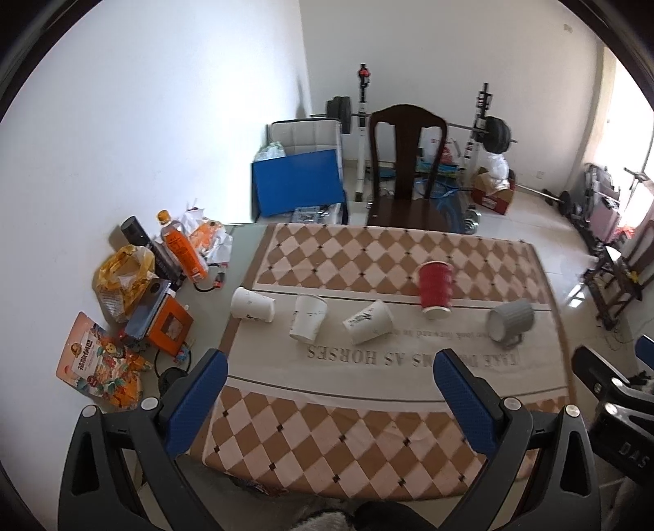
**Can you tell me whether the grey mug at [511, 320] or the spot at [441, 326] is closer to the camera?
A: the spot at [441, 326]
B: the grey mug at [511, 320]**
B

**Is the separation between the spot at [192, 336] and the camera under 1 m?
A: No
B: Yes**
B

**Depth estimate for the orange bottle at [182, 247], please.
A: 0.315 m
B: 0.549 m**
B

**How far does the spot at [148, 280] lie from the point of view of this shot?
A: 0.507 m
B: 0.754 m**
A

**I want to know how far the red ribbed paper cup at [436, 289] is from the orange bottle at [182, 247].
A: 0.606 m
B: 0.290 m**
A

**Please tell me the depth of the spot at [165, 211] as seen from the camera.
A: 0.488 m
B: 2.434 m
C: 0.834 m
D: 1.424 m**
A

**What depth does the camera see the red ribbed paper cup at [436, 289] at?
A: 0.509 m
B: 3.641 m
C: 0.981 m
D: 1.890 m**
A

**What's the z-distance of the spot at [393, 429] from the camera?
A: 0.710 m
B: 0.227 m
C: 1.254 m
D: 0.402 m**
D

